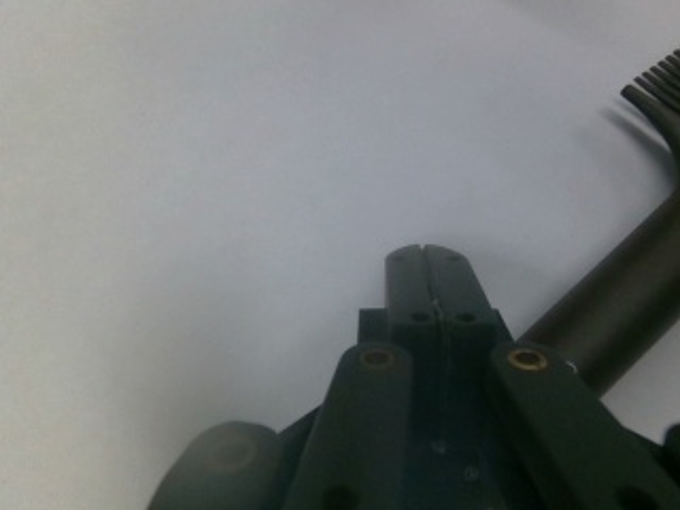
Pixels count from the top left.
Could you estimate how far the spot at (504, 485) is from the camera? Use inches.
2.6 inches
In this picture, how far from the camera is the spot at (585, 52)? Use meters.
0.120 meters
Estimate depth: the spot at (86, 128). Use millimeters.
153 millimeters
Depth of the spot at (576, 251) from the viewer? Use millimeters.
106 millimeters
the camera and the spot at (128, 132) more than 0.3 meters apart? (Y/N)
N
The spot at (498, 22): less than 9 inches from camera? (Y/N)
Y
